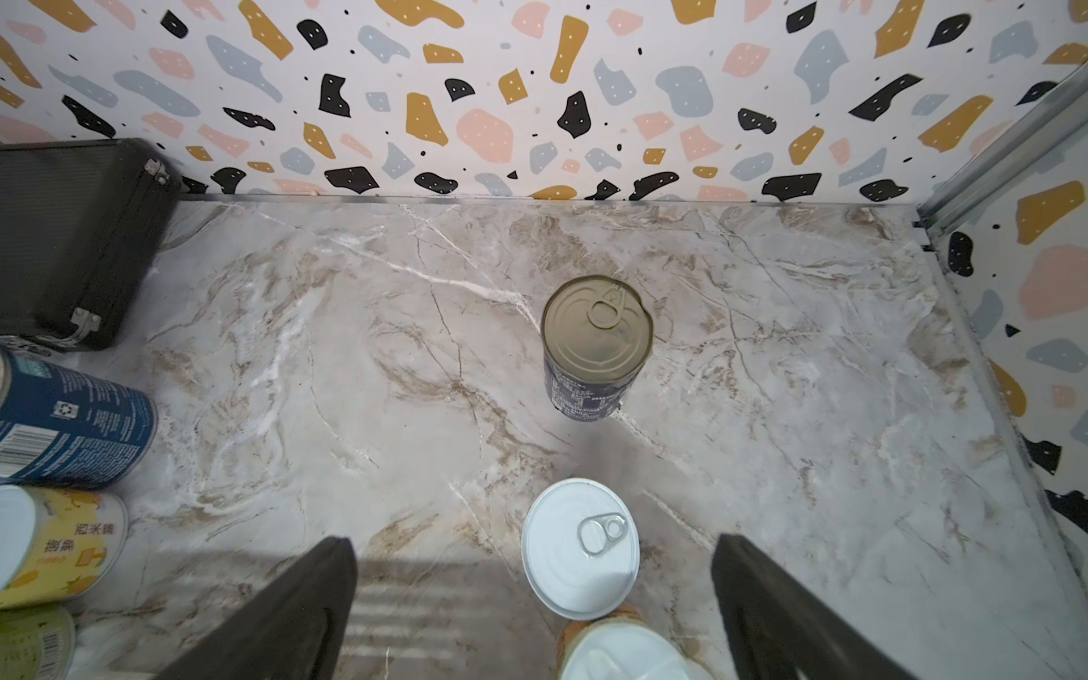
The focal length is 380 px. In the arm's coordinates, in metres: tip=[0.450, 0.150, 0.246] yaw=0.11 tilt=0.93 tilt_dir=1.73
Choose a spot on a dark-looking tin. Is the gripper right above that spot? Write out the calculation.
Dark-looking tin: at (598, 324)
Spot straight below the gripper: (553, 550)
Gap right in the picture ≈ 0.032 m
Gap up in the picture ≈ 0.123 m
Picture right, in the arm's axes = (cos(yaw), sin(yaw)) = (cos(0.11), sin(0.11)) = (0.994, 0.110)
Picture up, in the arm's axes = (-sin(yaw), cos(yaw)) = (-0.110, 0.994)
Move = gap right * picture right + gap up * picture up = 0.032 * (0.994, 0.110) + 0.123 * (-0.110, 0.994) = (0.018, 0.126) m
Target = tip + move = (0.450, 0.150) + (0.018, 0.126) = (0.468, 0.276) m
Length of the move = sqrt(0.018^2 + 0.126^2) = 0.127 m
Lined up (within 0.02 m)? 0.127 >= 0.02, so no
